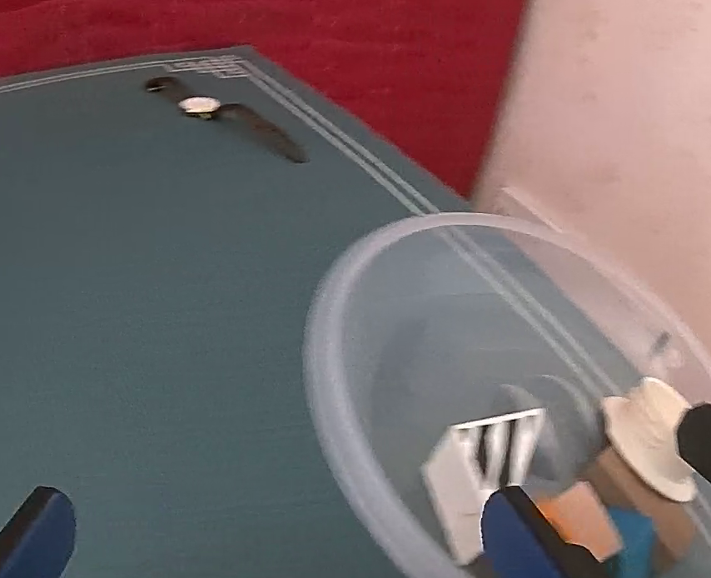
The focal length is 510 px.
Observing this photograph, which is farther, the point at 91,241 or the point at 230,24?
the point at 230,24

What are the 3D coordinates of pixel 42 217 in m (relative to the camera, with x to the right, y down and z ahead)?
(-0.175, -0.045, 0.252)

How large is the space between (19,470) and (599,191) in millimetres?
852

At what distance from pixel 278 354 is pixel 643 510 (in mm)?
171

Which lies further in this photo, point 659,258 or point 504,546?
point 659,258

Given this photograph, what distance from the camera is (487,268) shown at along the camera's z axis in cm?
28.1

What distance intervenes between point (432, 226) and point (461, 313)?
1.84 inches

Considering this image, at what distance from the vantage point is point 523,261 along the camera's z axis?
0.28 meters

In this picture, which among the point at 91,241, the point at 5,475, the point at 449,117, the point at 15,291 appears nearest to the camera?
the point at 5,475

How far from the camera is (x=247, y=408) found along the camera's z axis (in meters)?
0.19

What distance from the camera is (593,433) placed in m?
0.21

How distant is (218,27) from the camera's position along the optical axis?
20.26 inches

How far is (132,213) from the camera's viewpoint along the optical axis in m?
0.27

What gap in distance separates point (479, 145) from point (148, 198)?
75.0cm

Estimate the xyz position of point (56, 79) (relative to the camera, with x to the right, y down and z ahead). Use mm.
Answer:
(-277, -212, 405)

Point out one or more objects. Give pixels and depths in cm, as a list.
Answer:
- black-strapped wristwatch [225, 116]: 38.1 cm
- teal table mat [80, 301]: 21.3 cm

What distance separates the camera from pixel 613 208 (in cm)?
76.1

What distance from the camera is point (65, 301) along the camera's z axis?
0.21m
